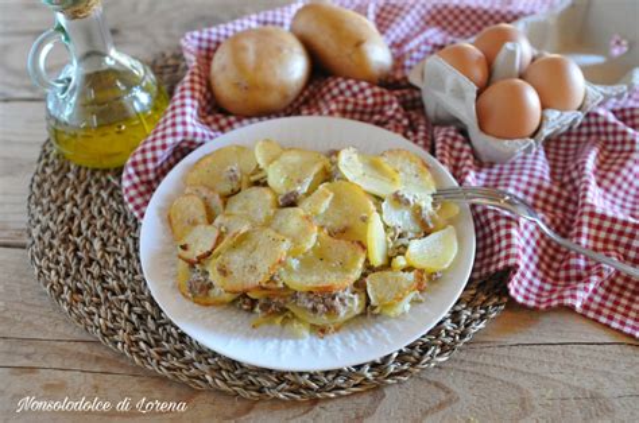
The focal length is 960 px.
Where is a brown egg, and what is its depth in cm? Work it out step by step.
Location: (557, 82)
Edges: (533, 62), (581, 103)
Span in pixels = sqrt((581 - 533)^2 + (103 - 62)^2) = 63 px
Physical span ≈ 5.1 cm
Depth = focal length * physical span / span in pixels = 960 * 5.1 / 63 = 77.7 cm
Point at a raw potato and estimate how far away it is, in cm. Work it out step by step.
Location: (259, 72)
Edges: (213, 90), (305, 51)
Span in pixels = sqrt((305 - 213)^2 + (90 - 51)^2) = 100 px
Physical span ≈ 8.4 cm
Depth = focal length * physical span / span in pixels = 960 * 8.4 / 100 = 80.6 cm
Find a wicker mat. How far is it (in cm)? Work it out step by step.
Location: (146, 333)
Edges: (28, 232), (433, 365)
Span in pixels = sqrt((433 - 28)^2 + (365 - 232)^2) = 426 px
Physical span ≈ 31.9 cm
Depth = focal length * physical span / span in pixels = 960 * 31.9 / 426 = 71.9 cm
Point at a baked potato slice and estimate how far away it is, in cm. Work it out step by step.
Location: (325, 266)
Edges: (281, 278), (364, 253)
Span in pixels = sqrt((364 - 281)^2 + (278 - 253)^2) = 87 px
Physical span ≈ 6.0 cm
Depth = focal length * physical span / span in pixels = 960 * 6.0 / 87 = 66.2 cm
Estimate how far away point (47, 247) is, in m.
0.754
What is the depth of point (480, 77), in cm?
78.4
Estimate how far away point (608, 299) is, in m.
0.709
